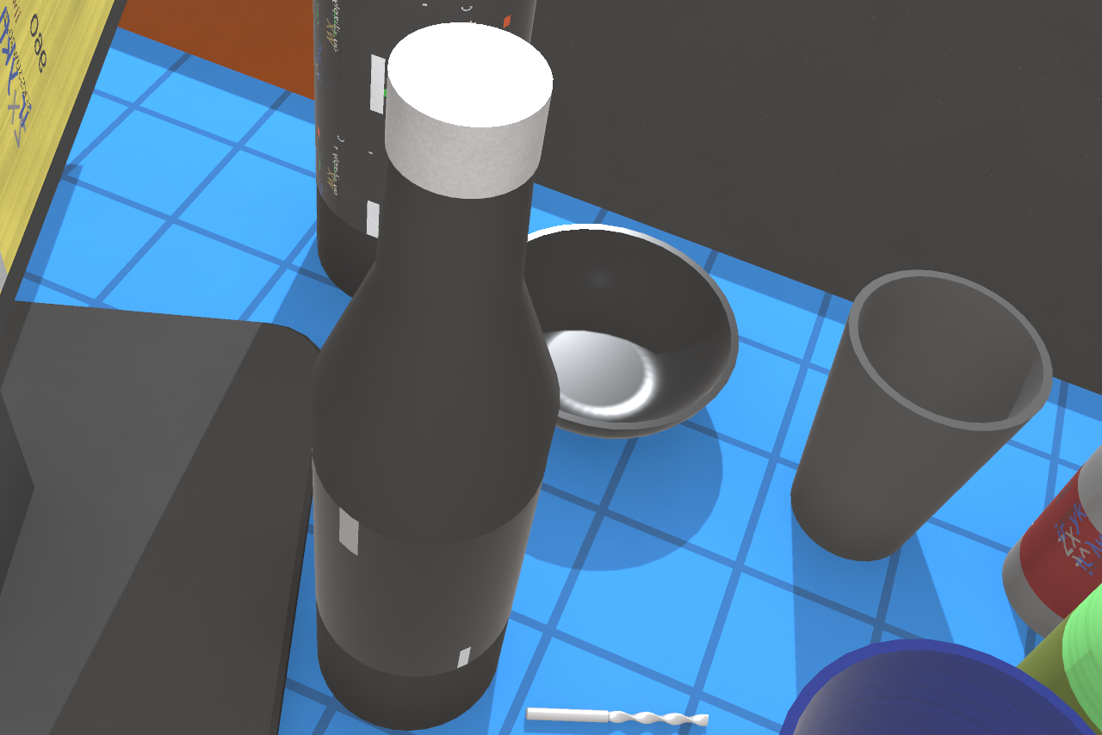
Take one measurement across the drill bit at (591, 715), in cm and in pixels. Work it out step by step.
Physical size: about 6.0 cm
Opposite edges: (525, 713), (707, 720)
Apparent size = sqrt((707 - 525)^2 + (720 - 713)^2) = 182 px
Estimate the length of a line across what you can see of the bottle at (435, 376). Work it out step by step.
Physical size: about 5.7 cm
Opposite edges: (312, 376), (556, 376)
Apparent size = 556 - 312 = 244 px
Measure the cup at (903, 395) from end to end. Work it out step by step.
Physical size: about 10.7 cm
Opposite edges: (792, 508), (1001, 298)
Apparent size = sqrt((1001 - 792)^2 + (508 - 298)^2) = 296 px
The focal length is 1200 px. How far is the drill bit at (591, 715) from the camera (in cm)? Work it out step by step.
Depth = focal length * physical size / apparent size = 1200 * 6.0 / 182 = 39.6 cm
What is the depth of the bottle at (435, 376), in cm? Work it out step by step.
Depth = focal length * physical size / apparent size = 1200 * 5.7 / 244 = 28.0 cm
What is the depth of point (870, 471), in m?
0.393
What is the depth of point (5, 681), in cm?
35.8
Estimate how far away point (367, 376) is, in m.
0.260
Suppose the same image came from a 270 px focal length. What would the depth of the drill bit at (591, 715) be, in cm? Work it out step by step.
Depth = focal length * physical size / apparent size = 270 * 6.0 / 182 = 8.9 cm
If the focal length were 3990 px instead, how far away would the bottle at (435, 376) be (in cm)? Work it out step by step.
Depth = focal length * physical size / apparent size = 3990 * 5.7 / 244 = 93.2 cm
